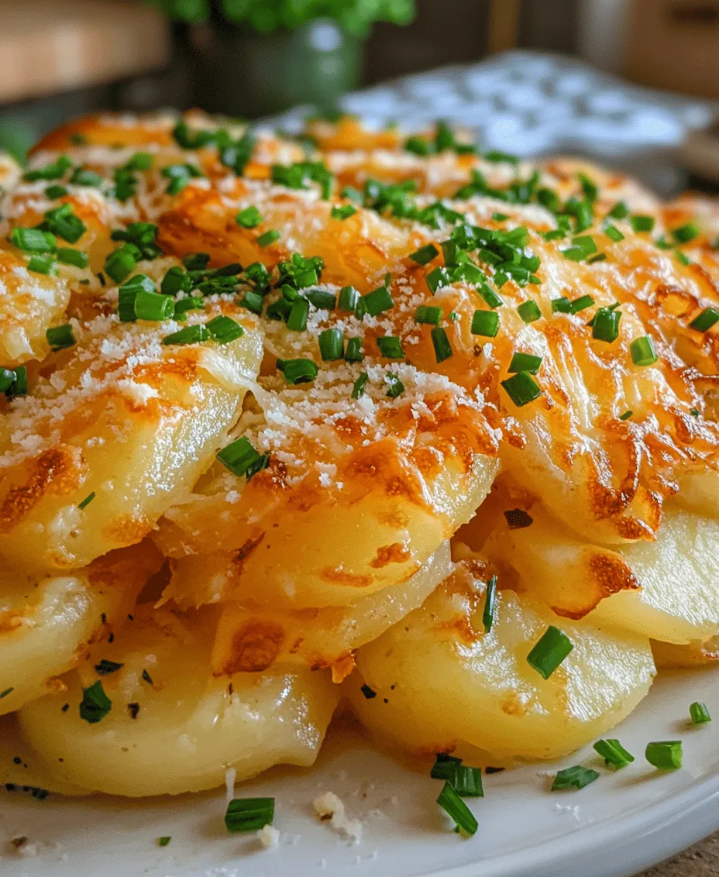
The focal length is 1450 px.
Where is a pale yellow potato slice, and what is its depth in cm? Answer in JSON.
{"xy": [177, 715], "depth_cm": 23.7}
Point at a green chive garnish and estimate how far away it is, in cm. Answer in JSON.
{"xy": [490, 603], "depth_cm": 24.6}
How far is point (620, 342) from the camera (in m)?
0.27
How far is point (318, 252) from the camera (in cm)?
28.3
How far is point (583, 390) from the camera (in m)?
0.26
